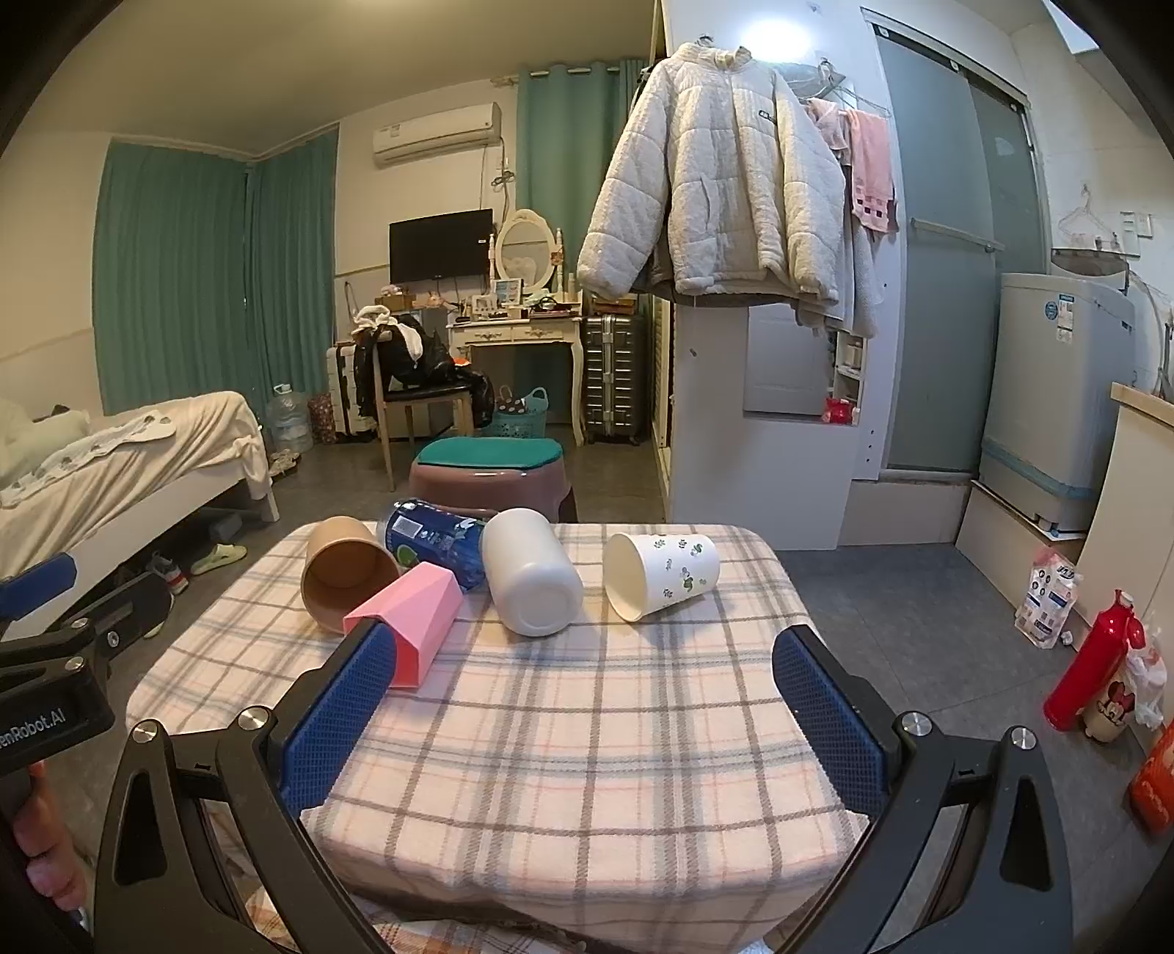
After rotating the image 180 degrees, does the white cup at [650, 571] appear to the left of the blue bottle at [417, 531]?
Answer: yes
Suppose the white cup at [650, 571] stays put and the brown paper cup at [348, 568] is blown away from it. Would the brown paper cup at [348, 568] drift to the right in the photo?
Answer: no
